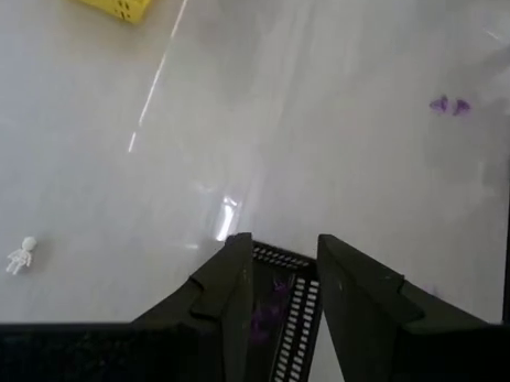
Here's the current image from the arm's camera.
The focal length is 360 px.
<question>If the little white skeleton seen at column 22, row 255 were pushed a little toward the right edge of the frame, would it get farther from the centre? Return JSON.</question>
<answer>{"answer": "no"}</answer>
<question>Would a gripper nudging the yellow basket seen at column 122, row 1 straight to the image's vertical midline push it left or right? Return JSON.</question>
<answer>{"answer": "right"}</answer>
